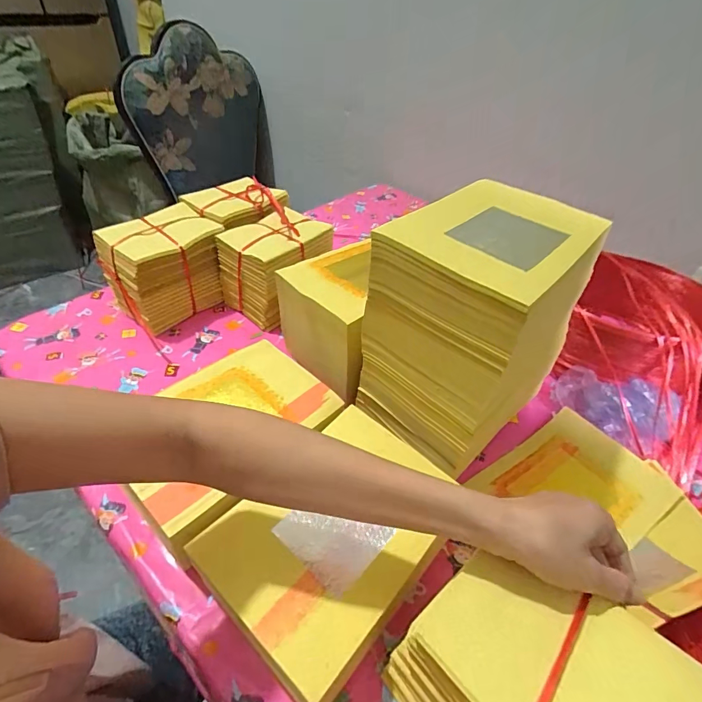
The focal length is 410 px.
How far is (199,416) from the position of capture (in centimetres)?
29.6

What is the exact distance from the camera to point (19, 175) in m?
1.675

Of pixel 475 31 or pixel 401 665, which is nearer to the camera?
pixel 401 665

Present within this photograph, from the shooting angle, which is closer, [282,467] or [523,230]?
[282,467]

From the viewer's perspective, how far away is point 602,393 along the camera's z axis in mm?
566

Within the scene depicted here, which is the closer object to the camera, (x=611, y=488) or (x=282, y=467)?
(x=282, y=467)

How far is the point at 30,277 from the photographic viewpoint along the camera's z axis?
1925mm

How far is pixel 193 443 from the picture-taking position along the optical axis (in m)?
0.283

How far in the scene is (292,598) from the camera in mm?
342

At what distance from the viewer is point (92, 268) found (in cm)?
204.2

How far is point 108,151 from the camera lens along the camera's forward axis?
131.3 centimetres

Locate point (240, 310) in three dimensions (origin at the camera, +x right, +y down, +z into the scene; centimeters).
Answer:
(-19.7, -7.2, 72.7)

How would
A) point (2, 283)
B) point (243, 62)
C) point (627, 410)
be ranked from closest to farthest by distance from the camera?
point (627, 410) < point (243, 62) < point (2, 283)

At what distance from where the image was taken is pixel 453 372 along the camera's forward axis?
408 mm

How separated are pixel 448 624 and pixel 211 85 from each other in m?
1.420

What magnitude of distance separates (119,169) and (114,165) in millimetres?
18

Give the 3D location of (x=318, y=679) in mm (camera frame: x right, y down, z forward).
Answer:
(-24, 244, 304)

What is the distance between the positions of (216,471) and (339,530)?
0.152m

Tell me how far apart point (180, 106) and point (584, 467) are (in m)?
1.451

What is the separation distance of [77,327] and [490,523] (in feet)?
2.270

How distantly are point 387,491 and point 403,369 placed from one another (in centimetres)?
18.8

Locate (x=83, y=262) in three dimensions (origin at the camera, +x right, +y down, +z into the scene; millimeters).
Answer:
(-1314, -437, 2012)

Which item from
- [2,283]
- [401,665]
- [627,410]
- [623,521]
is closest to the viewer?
[401,665]
